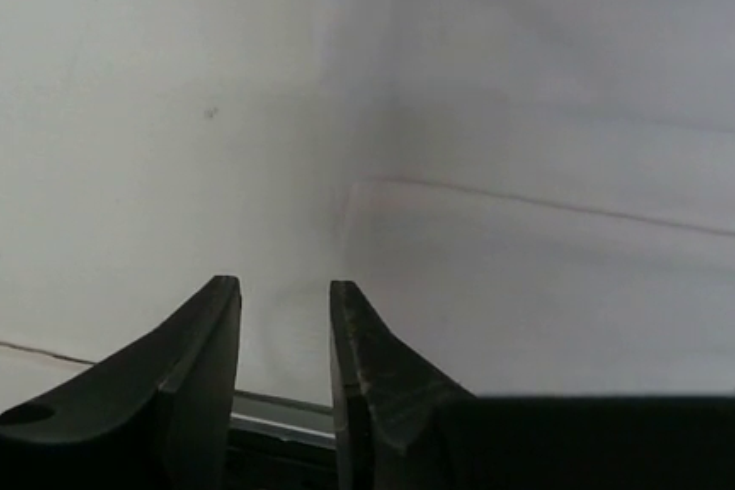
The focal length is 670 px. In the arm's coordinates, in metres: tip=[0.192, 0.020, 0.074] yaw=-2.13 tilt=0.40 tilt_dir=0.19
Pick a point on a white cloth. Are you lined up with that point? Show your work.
White cloth: pixel (591, 145)
Spot straight below the gripper: (359, 158)
Offset right in the picture ≈ 0.063 m
Offset up in the picture ≈ 0.015 m
Picture right, in the arm's axes = (cos(yaw), sin(yaw)) = (cos(-2.13), sin(-2.13)) = (-0.531, -0.848)
Picture up, in the arm's axes = (-sin(yaw), cos(yaw)) = (0.848, -0.531)
Move = offset right * picture right + offset up * picture up = 0.063 * (-0.531, -0.848) + 0.015 * (0.848, -0.531) = (-0.021, -0.061) m
Target = tip + move = (0.192, 0.020) + (-0.021, -0.061) = (0.171, -0.041) m
Distance to move = sqrt((-0.021)^2 + (-0.061)^2) = 0.065 m
Lined up (within 0.02 m)? 0.065 >= 0.02, so no
